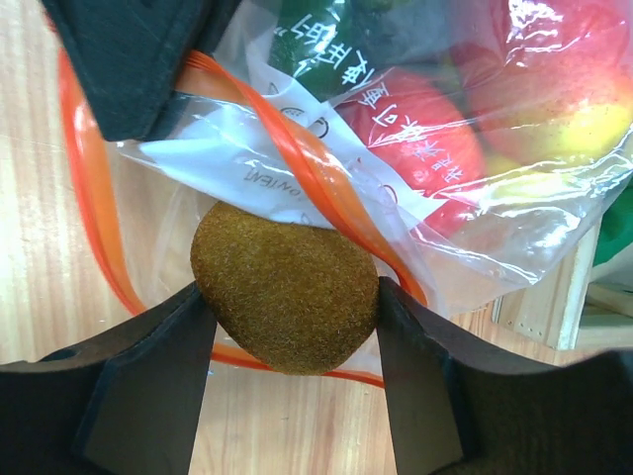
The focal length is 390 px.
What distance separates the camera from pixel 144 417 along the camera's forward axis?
3.24 inches

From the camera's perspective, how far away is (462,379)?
64 mm

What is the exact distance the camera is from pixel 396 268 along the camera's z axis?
0.12 metres

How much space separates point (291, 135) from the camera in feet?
0.31

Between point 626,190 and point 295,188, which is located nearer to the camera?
point 295,188

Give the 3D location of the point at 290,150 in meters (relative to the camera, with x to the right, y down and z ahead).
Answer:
(-0.006, -0.021, 0.095)

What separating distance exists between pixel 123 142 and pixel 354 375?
19.6 cm

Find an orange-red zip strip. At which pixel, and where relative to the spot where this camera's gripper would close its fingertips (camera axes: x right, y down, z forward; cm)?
(308,163), offset (0.5, -3.7, -5.2)

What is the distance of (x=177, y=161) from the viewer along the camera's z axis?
102 millimetres

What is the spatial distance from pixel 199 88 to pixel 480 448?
0.10 metres

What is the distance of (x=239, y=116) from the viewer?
0.328ft

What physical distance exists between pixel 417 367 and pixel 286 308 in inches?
1.52

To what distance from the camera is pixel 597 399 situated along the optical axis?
1.52 inches

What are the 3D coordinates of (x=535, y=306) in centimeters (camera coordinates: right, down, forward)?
(14.6, 4.7, 25.0)

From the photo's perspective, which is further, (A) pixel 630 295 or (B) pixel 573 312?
(A) pixel 630 295

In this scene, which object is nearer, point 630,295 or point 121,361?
point 121,361

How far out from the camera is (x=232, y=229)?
0.11m

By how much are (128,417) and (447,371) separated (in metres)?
0.06
